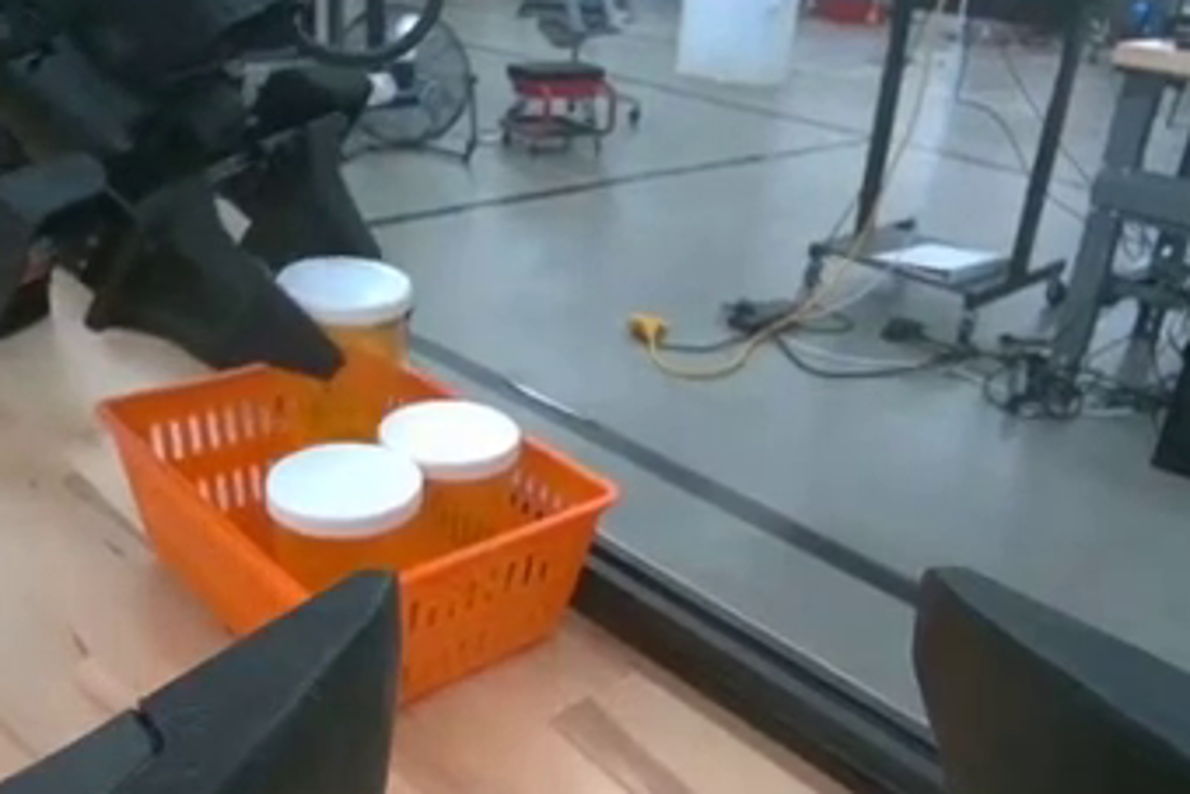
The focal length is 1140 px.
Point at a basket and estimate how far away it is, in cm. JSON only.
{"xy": [204, 431], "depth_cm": 41.6}
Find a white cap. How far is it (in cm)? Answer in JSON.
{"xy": [344, 494], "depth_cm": 32.6}
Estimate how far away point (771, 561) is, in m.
2.016
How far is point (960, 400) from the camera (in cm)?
273.1
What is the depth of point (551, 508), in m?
0.374
